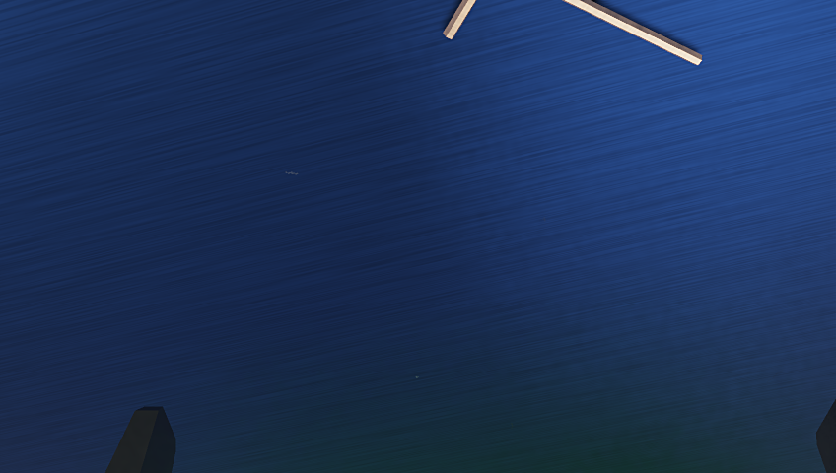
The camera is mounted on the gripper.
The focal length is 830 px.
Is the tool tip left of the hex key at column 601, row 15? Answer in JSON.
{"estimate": true}
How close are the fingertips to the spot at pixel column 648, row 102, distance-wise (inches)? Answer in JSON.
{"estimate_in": 5}
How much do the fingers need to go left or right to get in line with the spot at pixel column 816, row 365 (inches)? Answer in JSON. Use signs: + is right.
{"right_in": 6}
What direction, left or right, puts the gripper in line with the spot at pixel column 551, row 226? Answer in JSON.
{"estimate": "right"}
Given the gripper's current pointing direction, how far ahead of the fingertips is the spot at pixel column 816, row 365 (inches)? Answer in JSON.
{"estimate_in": 5}
